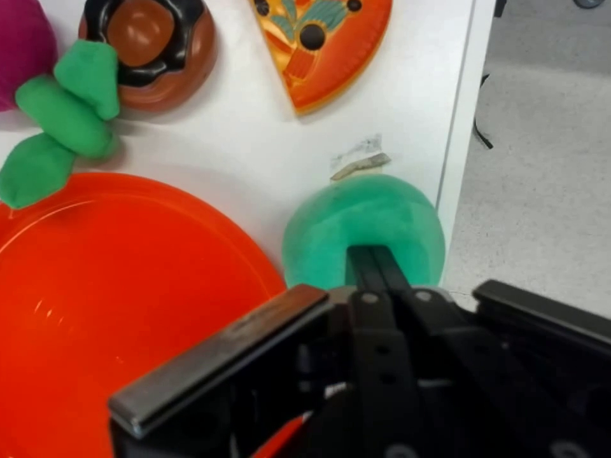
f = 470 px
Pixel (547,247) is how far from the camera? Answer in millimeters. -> 1054
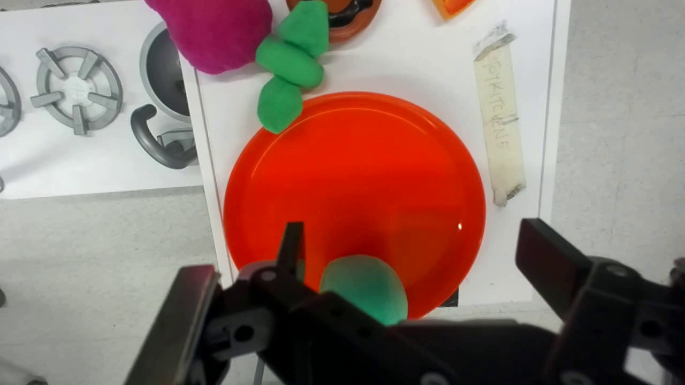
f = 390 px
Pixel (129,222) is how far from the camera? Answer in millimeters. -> 1224
